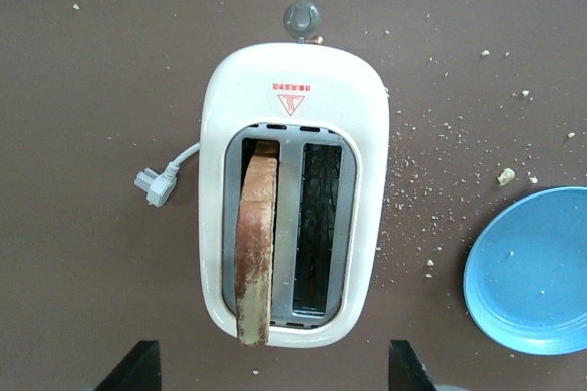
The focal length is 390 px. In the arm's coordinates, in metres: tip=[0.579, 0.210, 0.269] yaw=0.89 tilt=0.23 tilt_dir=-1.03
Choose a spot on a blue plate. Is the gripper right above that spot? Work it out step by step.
Blue plate: at (541, 272)
Where the gripper would land: (298, 241)
Offset right in the picture ≈ 0.257 m
Offset up in the picture ≈ -0.101 m
Picture right, in the arm's axes = (cos(yaw), sin(yaw)) = (cos(0.89), sin(0.89)) = (0.629, 0.777)
Picture up, in the arm's axes = (-sin(yaw), cos(yaw)) = (-0.777, 0.629)
Move = offset right × picture right + offset up × picture up = 0.257 × (0.629, 0.777) + (-0.101) × (-0.777, 0.629) = (0.240, 0.136) m
Goal = tip + move = (0.579, 0.210) + (0.240, 0.136) = (0.819, 0.346) m
Distance to move = √(0.240² + 0.136²) = 0.276 m
Lined up (within 0.02 m)? 0.276 ≥ 0.02, so no
